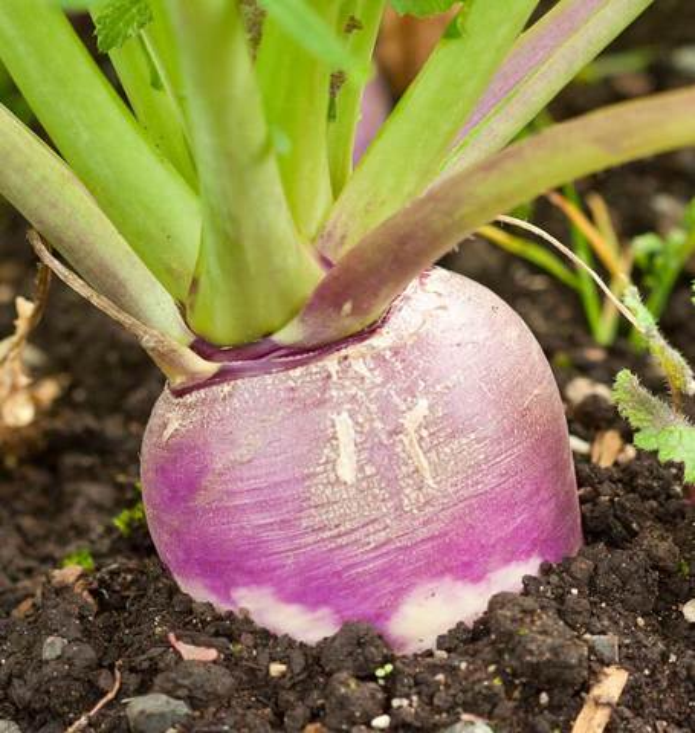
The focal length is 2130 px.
The dry plant stem @ (145, 335) — real length in centimetres? Leave out the unit.
4.1
